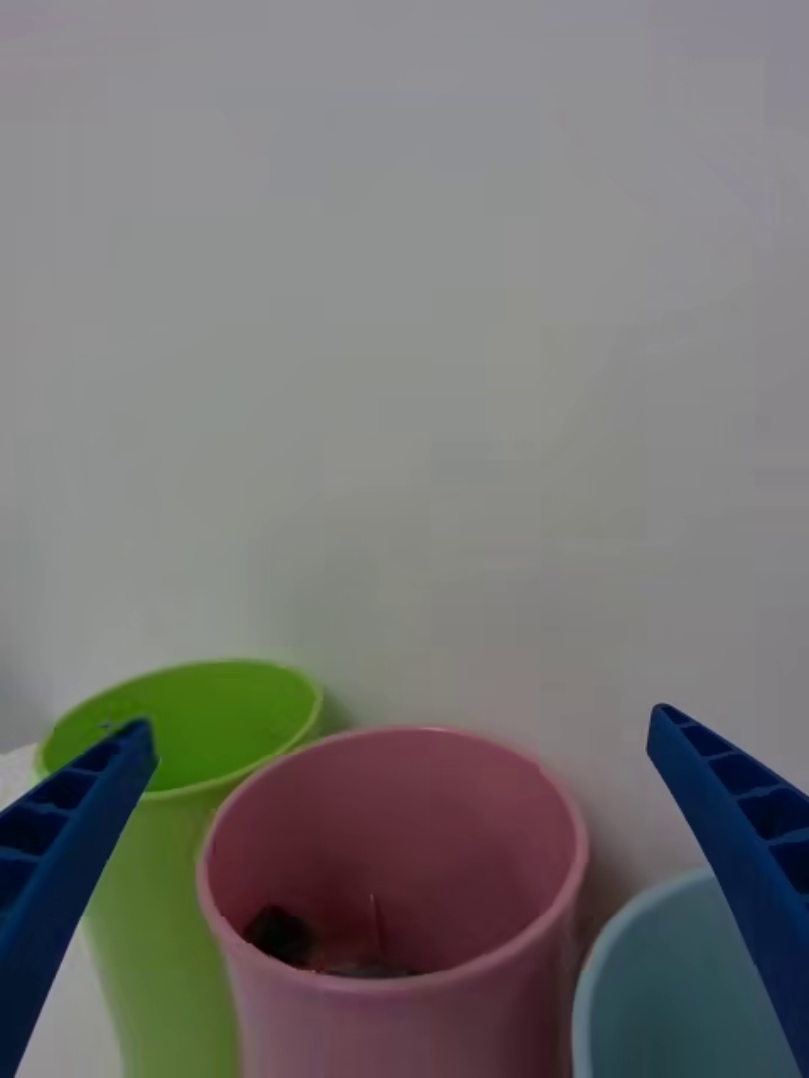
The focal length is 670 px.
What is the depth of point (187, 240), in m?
0.439
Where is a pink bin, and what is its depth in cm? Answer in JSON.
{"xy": [396, 910], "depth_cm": 37.9}
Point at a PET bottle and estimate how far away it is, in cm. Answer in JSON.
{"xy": [278, 932], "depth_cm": 34.2}
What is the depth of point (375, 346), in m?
0.360
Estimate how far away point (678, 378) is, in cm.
26.5
